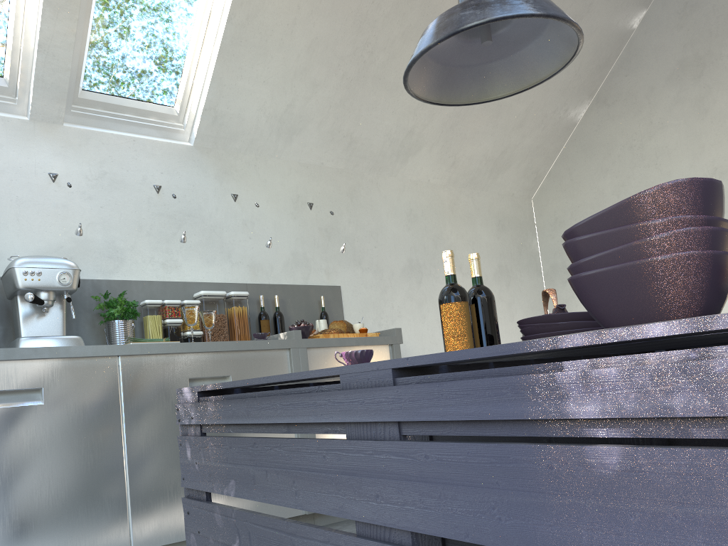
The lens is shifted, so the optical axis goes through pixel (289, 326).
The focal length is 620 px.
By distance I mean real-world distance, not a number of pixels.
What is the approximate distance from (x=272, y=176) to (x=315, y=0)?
110 centimetres

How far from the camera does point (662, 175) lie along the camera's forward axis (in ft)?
16.0

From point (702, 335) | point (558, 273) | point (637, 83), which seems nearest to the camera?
point (702, 335)

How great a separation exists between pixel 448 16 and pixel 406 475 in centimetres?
110

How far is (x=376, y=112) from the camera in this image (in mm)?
4406

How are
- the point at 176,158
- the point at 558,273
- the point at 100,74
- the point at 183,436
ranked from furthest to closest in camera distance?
the point at 558,273
the point at 176,158
the point at 100,74
the point at 183,436

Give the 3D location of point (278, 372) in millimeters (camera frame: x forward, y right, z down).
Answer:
(3400, -51, 256)

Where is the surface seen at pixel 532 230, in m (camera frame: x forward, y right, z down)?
(5.77, 2.28, -0.88)

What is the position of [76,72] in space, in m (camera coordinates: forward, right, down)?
(3.44, -1.15, -1.40)

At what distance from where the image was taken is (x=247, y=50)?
146 inches

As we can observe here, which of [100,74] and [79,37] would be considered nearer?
[79,37]

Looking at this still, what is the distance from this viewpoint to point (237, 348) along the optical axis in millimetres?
3258

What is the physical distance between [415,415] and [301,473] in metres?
0.32

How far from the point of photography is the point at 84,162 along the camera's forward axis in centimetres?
354

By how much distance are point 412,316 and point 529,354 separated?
4.03m

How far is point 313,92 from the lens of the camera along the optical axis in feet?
13.4

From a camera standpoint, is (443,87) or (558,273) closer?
(443,87)

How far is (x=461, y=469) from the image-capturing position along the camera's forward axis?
0.81m

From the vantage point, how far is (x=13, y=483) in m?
2.61

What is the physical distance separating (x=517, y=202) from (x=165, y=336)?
376 centimetres

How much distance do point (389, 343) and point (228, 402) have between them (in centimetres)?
261

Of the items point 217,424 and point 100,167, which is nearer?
point 217,424

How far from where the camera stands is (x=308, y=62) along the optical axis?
3.93 meters
